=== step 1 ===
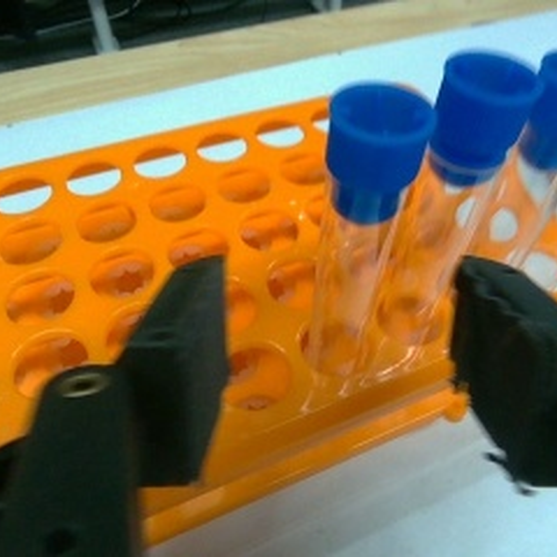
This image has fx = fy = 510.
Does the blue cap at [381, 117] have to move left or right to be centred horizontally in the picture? left
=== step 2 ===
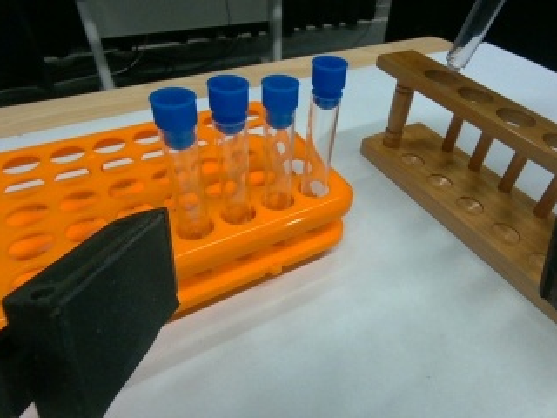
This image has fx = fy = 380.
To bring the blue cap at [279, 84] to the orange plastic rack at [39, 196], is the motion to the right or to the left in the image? left
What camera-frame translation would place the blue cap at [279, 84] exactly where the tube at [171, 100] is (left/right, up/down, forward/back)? 3.8 cm left, 1.2 cm down and 1.9 cm back
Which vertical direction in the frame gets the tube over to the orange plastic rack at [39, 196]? down
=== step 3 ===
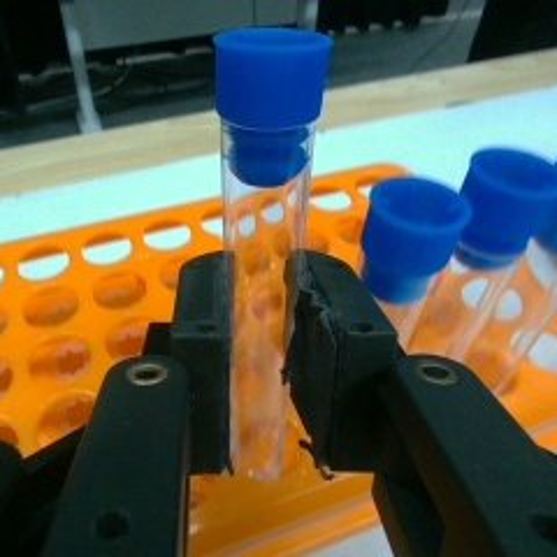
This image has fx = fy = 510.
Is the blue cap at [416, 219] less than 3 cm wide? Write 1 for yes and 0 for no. 1
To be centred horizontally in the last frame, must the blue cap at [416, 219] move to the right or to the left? left
